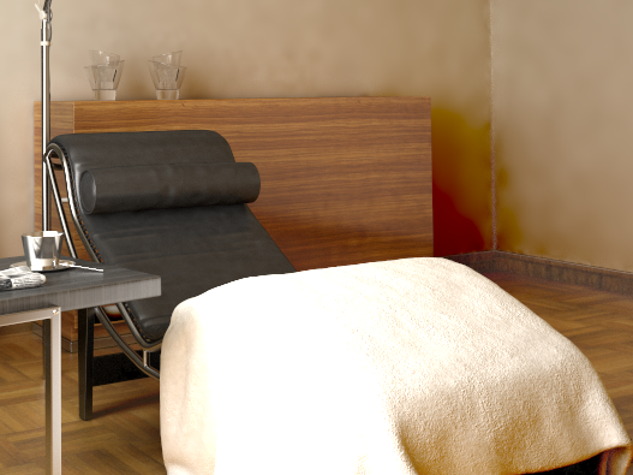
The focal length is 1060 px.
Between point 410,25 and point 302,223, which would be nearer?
point 302,223

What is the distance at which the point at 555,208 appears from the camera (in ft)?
17.1

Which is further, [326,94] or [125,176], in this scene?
[326,94]

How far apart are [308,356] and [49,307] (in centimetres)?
53

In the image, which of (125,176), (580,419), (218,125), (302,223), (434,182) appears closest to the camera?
(580,419)

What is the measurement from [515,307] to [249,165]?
1.20m

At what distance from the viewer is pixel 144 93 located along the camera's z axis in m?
4.39

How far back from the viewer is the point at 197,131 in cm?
350

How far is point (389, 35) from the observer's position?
508 cm

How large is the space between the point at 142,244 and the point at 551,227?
2720 millimetres

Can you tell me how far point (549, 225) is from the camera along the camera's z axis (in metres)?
5.27

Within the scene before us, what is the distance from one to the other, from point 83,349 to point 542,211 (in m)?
2.87

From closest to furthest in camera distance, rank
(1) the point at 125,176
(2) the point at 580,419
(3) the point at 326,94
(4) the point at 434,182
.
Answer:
(2) the point at 580,419
(1) the point at 125,176
(3) the point at 326,94
(4) the point at 434,182

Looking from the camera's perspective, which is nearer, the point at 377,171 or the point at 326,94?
the point at 377,171

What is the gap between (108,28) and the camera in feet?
14.0

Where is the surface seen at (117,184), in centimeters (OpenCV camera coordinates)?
(-58, -15, 308)

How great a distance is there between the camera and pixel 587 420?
225cm

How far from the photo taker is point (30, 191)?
4163 millimetres

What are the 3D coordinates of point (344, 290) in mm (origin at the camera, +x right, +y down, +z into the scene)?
(59, 110, 2337)

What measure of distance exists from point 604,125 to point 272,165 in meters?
1.66

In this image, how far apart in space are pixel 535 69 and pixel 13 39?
2.56 metres

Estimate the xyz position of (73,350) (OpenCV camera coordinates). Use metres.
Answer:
(-0.87, 0.40, 3.89)

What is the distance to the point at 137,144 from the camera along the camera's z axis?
10.9 feet
